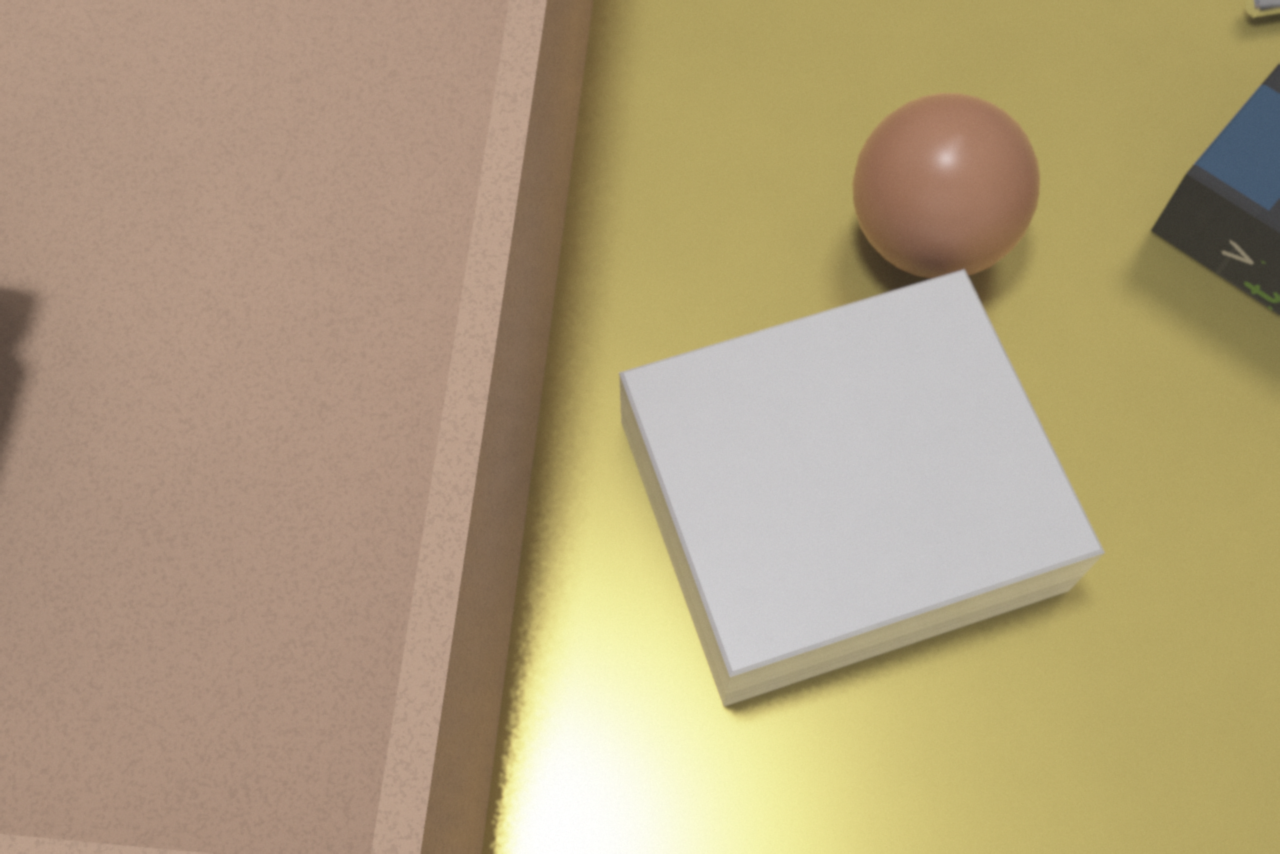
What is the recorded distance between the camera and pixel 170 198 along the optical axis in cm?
34.5

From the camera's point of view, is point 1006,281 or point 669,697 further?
point 1006,281

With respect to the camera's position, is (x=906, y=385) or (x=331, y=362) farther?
(x=331, y=362)

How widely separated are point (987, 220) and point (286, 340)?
0.539ft

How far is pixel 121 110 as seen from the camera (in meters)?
0.36

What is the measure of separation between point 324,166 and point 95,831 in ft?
0.54

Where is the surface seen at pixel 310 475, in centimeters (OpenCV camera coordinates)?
(-7.5, 1.1, 31.5)

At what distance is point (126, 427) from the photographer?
0.32 m

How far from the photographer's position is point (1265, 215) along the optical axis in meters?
0.31

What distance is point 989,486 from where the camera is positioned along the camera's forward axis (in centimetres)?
28.6

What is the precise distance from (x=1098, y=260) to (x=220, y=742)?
23.3 cm

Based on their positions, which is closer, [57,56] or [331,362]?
[331,362]

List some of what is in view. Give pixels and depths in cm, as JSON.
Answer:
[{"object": "ball", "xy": [946, 185], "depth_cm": 30.3}]

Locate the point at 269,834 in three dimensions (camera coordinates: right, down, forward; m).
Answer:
(-0.076, 0.083, 0.282)

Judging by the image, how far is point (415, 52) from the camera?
36.3 cm

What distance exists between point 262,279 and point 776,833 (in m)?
0.18

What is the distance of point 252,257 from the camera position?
1.109ft

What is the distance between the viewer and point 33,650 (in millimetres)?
298
